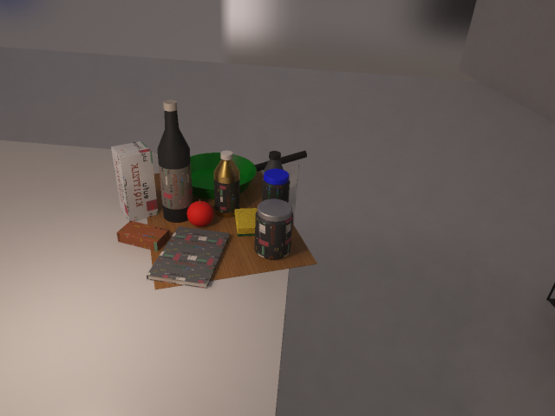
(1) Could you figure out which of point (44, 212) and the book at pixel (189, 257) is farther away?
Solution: Point (44, 212)
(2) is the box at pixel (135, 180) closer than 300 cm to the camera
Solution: Yes
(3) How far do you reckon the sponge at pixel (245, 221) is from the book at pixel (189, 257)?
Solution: 18.0 cm
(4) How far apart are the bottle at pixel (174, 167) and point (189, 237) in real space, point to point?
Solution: 16.7 cm
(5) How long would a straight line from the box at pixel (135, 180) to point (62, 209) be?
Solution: 24.2 cm
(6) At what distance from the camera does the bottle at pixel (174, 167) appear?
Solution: 103.6 cm
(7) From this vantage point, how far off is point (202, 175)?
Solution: 133.6 cm
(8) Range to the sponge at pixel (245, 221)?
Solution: 108.9 cm
